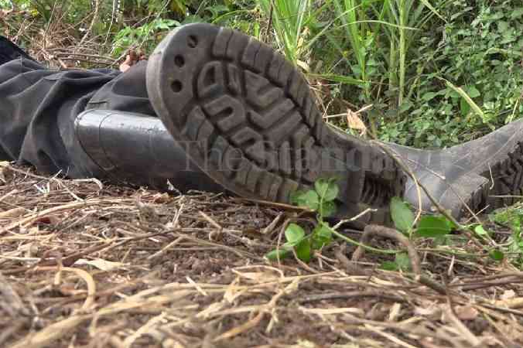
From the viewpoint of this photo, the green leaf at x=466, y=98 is 142 centimeters away.
